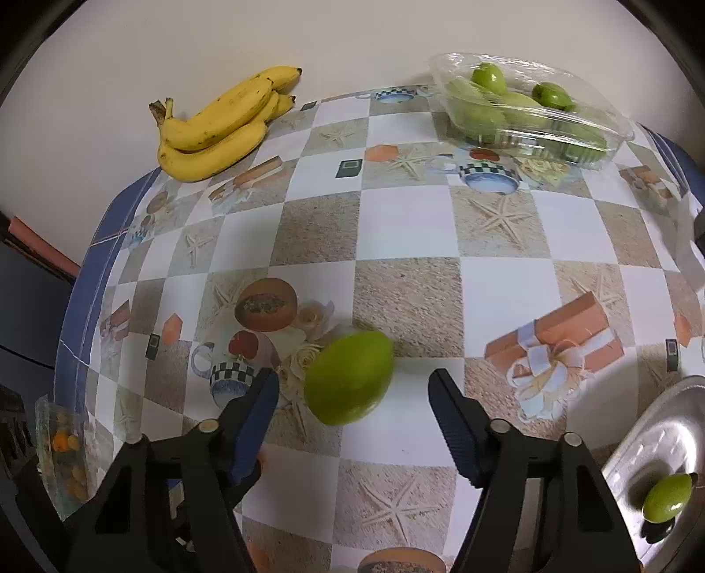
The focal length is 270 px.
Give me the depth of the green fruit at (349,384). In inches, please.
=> 4.7 inches.
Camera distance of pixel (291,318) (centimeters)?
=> Estimated at 17.5 centimeters.
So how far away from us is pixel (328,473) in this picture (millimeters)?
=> I'd estimate 134 millimeters.
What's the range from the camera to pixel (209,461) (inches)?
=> 2.3 inches, roughly.
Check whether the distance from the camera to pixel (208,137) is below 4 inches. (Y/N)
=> N
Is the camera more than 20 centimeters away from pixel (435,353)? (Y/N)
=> N
